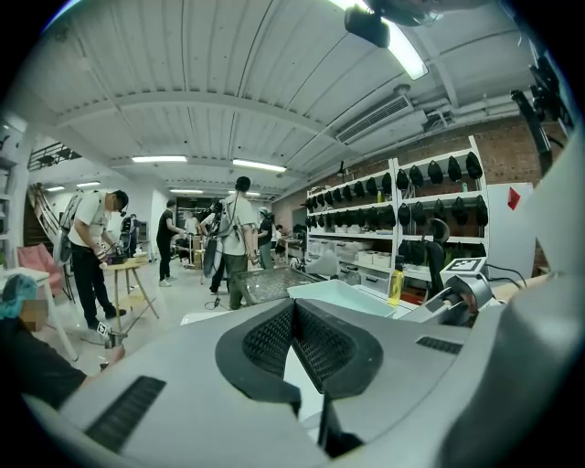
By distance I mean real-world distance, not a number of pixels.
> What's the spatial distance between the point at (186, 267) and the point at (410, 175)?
Roughly 5.17m
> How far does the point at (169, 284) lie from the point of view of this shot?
Roughly 2.14m
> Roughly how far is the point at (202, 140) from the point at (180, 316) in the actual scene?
Roughly 3.26m
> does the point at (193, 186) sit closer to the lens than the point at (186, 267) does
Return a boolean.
False
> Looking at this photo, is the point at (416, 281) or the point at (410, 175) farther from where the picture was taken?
The point at (416, 281)
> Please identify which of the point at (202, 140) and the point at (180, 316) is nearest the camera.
The point at (180, 316)
